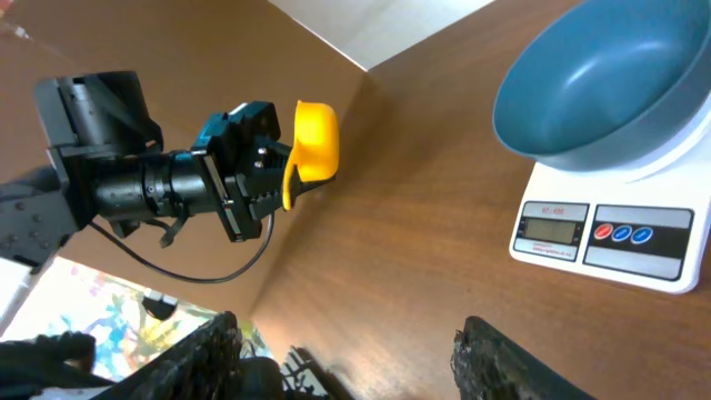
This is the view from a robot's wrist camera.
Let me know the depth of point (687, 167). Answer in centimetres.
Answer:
Around 27.7 centimetres
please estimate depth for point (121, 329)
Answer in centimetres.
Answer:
Around 230.8 centimetres
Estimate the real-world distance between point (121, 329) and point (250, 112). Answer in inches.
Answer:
Around 101.3 inches
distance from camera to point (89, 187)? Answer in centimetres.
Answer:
Around 29.7 centimetres
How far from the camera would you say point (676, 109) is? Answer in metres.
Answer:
Around 0.245 metres
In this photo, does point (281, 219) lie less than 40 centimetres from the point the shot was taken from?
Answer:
No
